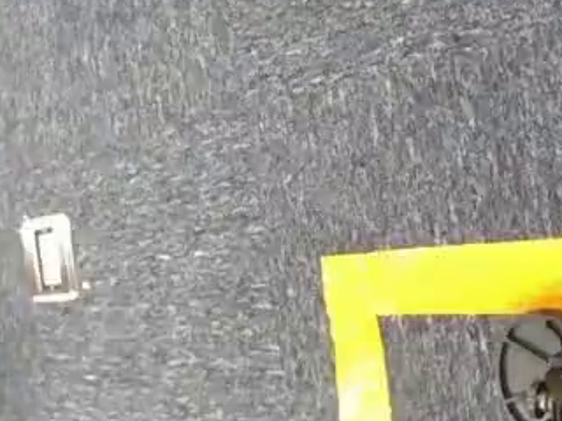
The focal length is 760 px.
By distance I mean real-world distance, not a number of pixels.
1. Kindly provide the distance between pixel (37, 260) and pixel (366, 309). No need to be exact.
Just about 515 millimeters.
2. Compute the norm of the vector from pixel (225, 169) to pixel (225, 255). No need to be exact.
Just about 90 millimeters.
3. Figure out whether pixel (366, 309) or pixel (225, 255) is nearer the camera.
Going with pixel (366, 309).
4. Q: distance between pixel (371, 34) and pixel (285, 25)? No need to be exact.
Somewhere around 97 millimeters.
